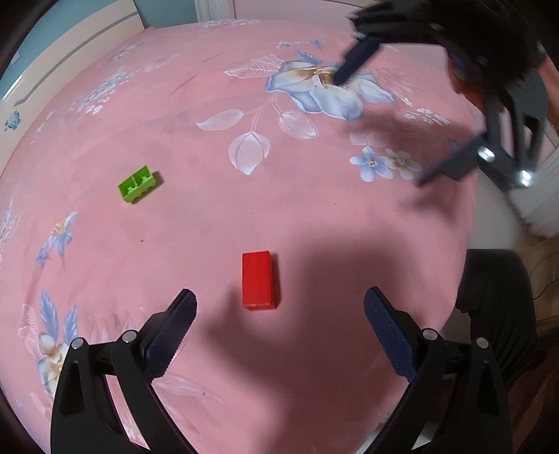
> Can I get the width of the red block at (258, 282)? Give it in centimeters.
2.3 cm or so.
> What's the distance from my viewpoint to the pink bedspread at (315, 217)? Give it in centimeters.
Around 17.6 cm.
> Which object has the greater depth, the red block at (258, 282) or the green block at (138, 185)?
It would be the green block.
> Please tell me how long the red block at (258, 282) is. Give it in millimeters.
41 mm end to end.
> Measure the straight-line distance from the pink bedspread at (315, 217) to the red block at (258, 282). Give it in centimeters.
I'd say 7.3 cm.
